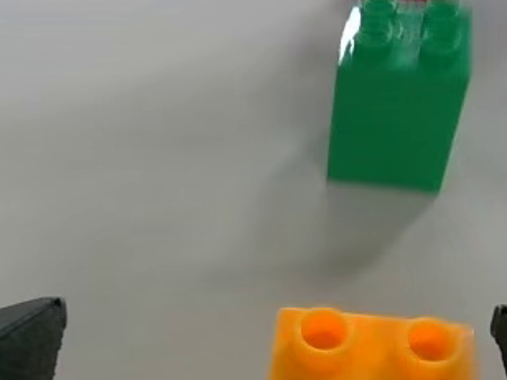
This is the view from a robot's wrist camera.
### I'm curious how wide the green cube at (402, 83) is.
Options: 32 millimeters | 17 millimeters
32 millimeters

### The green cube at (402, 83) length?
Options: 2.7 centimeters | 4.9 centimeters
4.9 centimeters

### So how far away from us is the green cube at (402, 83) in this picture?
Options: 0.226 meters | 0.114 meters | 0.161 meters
0.161 meters

